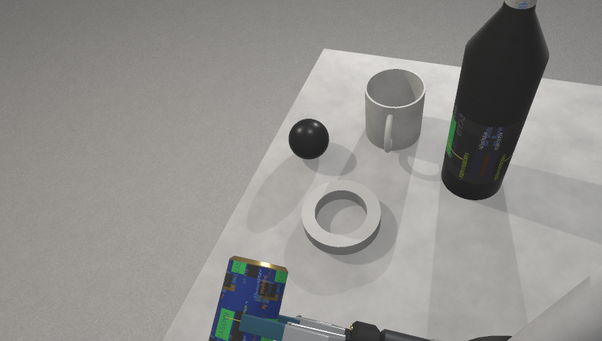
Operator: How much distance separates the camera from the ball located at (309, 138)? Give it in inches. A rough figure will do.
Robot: 27 in
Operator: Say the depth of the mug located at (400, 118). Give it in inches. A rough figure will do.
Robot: 26 in
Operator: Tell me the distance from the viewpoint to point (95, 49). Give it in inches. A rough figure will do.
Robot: 94 in
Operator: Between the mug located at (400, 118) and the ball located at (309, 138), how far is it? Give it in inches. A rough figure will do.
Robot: 6 in
